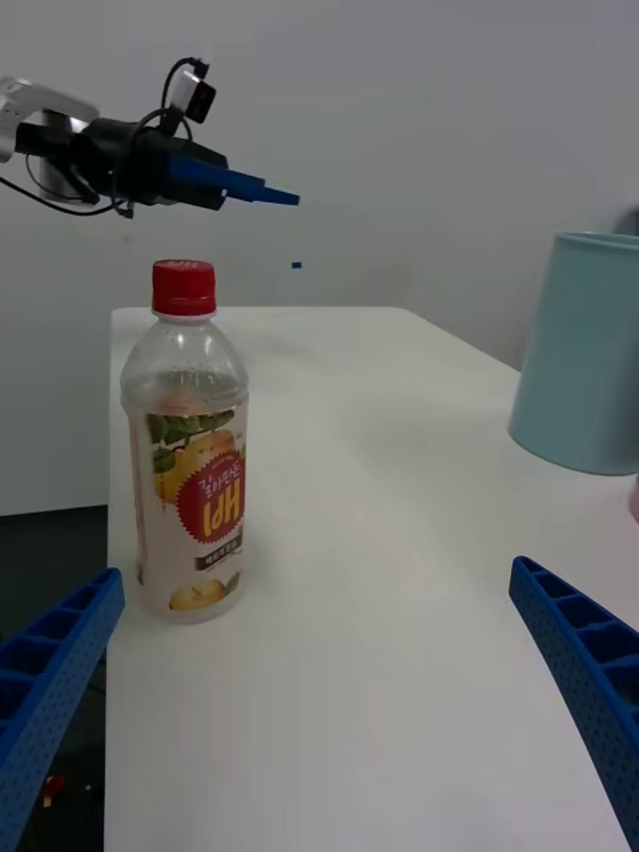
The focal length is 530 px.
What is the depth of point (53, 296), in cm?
137.7
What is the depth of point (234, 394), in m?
0.269
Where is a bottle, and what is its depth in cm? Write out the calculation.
Location: (185, 397)
Edges: (131, 441), (245, 441)
Size in pixels = 245 - 131 = 114 px
Actual size ≈ 6.0 cm
Depth = focal length · actual size / size in pixels = 530 · 6.0 / 114 = 27.9 cm
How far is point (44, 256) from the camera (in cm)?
132.5
